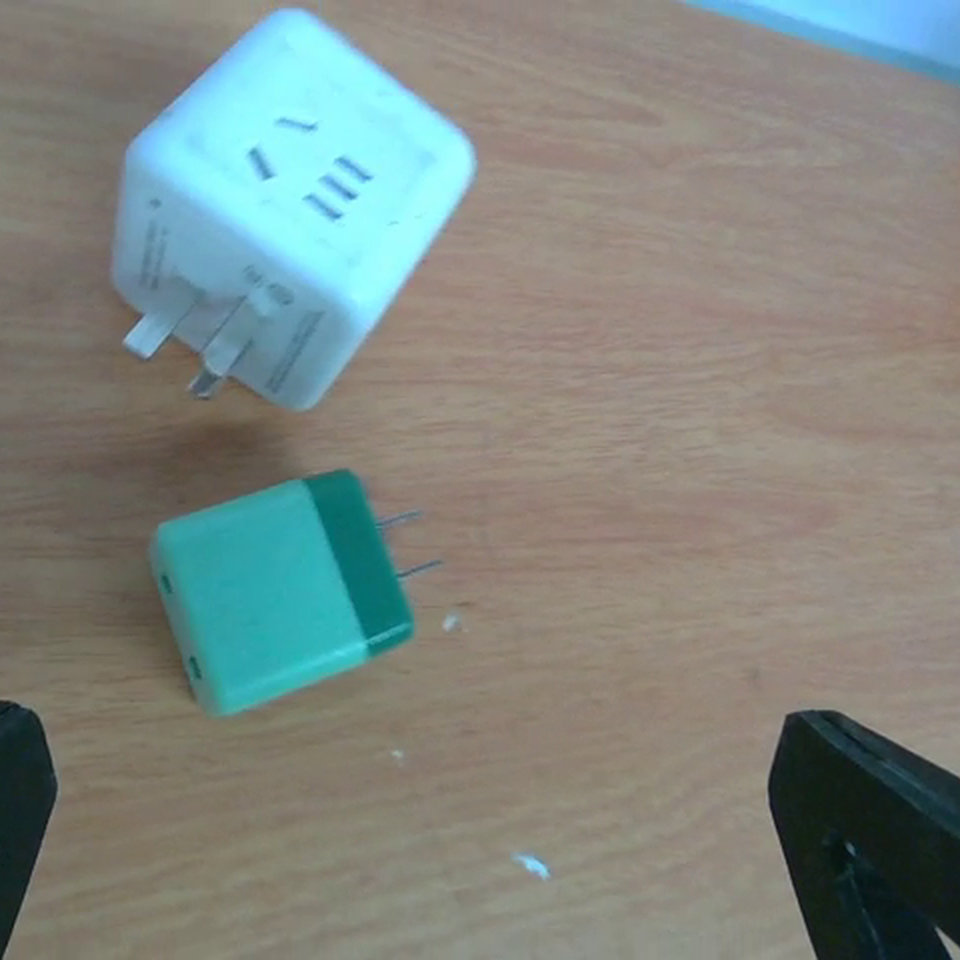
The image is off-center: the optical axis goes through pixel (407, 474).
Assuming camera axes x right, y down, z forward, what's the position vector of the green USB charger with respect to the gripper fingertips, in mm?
(-26, -12, 61)
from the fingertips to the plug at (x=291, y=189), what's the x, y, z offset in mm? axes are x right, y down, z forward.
(-23, -89, 55)
